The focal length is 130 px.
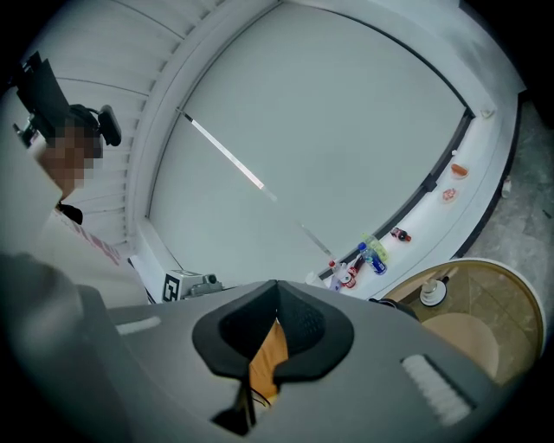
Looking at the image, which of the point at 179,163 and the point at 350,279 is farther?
the point at 179,163

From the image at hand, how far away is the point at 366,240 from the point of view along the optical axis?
2.002 feet

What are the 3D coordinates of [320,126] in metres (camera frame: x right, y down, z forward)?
(0.266, -0.560, 0.686)

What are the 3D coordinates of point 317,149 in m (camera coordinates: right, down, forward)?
(0.243, -0.419, 0.725)

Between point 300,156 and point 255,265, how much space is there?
91.2 centimetres

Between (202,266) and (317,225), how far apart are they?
1.378 m

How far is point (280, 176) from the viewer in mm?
835

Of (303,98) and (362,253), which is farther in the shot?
(303,98)

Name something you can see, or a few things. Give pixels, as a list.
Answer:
- lid [431, 294]

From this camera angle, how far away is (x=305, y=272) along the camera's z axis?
3.072 feet

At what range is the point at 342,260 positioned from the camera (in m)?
0.856

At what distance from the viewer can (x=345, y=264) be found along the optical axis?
839 millimetres

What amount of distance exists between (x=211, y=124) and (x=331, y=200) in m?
1.152

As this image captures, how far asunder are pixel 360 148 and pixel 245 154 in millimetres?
761

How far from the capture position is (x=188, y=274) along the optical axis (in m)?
0.195

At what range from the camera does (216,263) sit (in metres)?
1.254

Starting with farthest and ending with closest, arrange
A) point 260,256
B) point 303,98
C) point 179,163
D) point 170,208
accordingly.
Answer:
point 170,208, point 179,163, point 260,256, point 303,98

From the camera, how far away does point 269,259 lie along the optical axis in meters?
1.013
